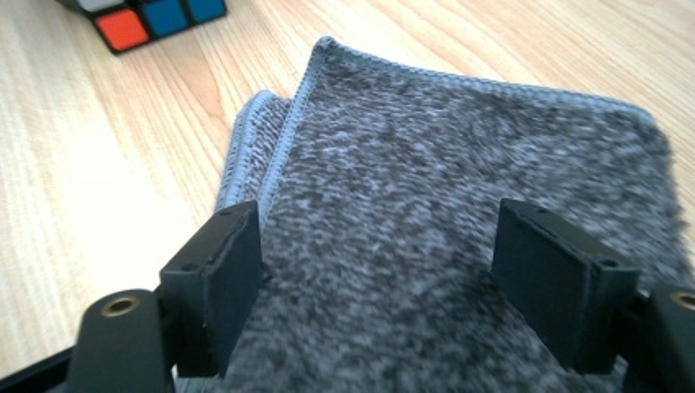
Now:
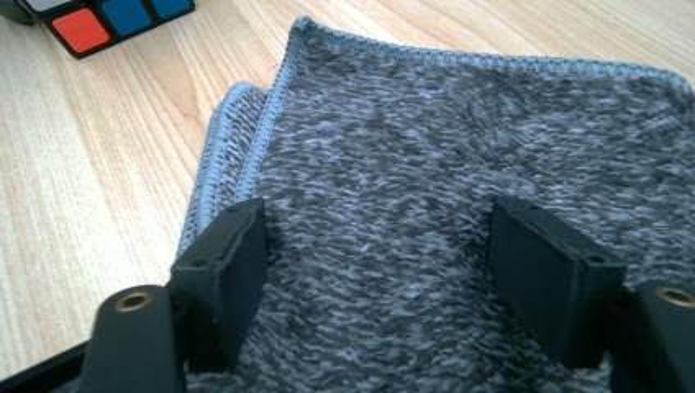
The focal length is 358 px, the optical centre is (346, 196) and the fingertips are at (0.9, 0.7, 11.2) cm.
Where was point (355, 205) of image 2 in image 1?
[367, 208]
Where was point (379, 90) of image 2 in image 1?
[390, 106]
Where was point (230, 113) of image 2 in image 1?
[254, 120]
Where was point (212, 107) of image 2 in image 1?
[236, 110]
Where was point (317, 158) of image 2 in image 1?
[334, 165]
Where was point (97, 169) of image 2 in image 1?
[128, 161]
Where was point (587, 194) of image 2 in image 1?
[568, 207]
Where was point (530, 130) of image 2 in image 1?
[521, 149]
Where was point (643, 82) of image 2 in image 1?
[616, 115]
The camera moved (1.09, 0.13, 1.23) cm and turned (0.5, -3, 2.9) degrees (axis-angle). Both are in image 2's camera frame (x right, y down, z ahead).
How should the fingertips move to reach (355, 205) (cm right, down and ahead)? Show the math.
In image 1: (367, 208)
Lens distortion: small
Without the rotation = (367, 208) rotated by (-0.5, 3, -2.9) degrees = (387, 210)
Disparity in x = 387 − 355 = 32 px
Pixels from centre = 387 − 346 = 41 px
Depth = (focal length × move right − pixels from centre × move ahead) / disparity = (358 × 1.09 − 41 × 1.23) / 32 = (390.22 − 50.43) / 32 = 339.79 / 32 = 10.6 cm
Right of the camera = (x − centre x) × depth / focal length = (355 − 346) × 10.6 / 358 = 0.3 cm
Down from the camera = (y − centre y) × depth / focal length = (205 − 196) × 10.6 / 358 = 0.3 cm
Offset = (right, down, depth) − fingertips = (0.3, 0.3, 10.6) − (0.9, 0.7, 11.2) = (-0.6, -0.4, -0.6) cm
Between the fingers? yes
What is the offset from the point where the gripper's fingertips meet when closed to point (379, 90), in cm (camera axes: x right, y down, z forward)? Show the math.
In image 1: (390, 106)
Lens distortion: small
Without the rotation = (390, 106) rotated by (-0.5, 3, -2.9) degrees = (404, 106)
Disparity in x = 404 − 379 = 25 px
Pixels from centre = 404 − 346 = 58 px
Depth = (focal length × move right − pixels from centre × move ahead) / disparity = (358 × 1.09 − 58 × 1.23) / 25 = (390.22 − 71.34) / 25 = 318.88 / 25 = 12.8 cm
Right of the camera = (x − centre x) × depth / focal length = (379 − 346) × 12.8 / 358 = 1.2 cm
Down from the camera = (y − centre y) × depth / focal length = (90 − 196) × 12.8 / 358 = -3.8 cm
Offset = (right, down, depth) − fingertips = (1.2, -3.8, 12.8) − (0.9, 0.7, 11.2) = (0.3, -4.5, 1.6) cm
Between the fingers? no
